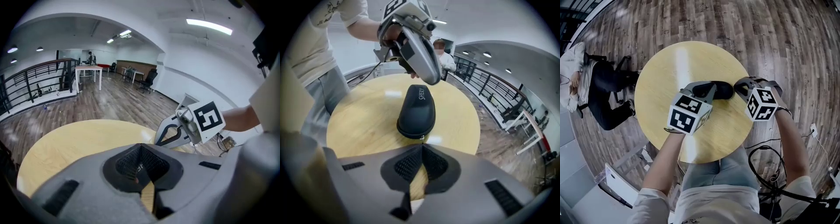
<question>Please tell me the depth of the case at (416, 107) as seen from the camera. A rough figure will do. Use a full sentence.</question>
<answer>The case at (416, 107) has a depth from the camera of 5 inches.</answer>
<question>Is the spot at pixel (451, 147) further back in the scene than the spot at pixel (481, 124)?</question>
<answer>no</answer>
<question>Distance of the spot at pixel (443, 91) from the lens? A rough figure will do. Use a full sentence.</question>
<answer>Relative to the camera, the spot at pixel (443, 91) sits at a depth of 12 inches.</answer>
<question>distance camera the spot at pixel (417, 124)
A rough figure will do. Use a full sentence.</question>
<answer>Relative to the camera, the spot at pixel (417, 124) sits at a depth of 5 inches.</answer>
<question>Checking: how far is the spot at pixel (450, 79) from my camera right now? A rough figure will do. Use a full sentence.</question>
<answer>The distance from the camera to the spot at pixel (450, 79) is 126 inches.</answer>
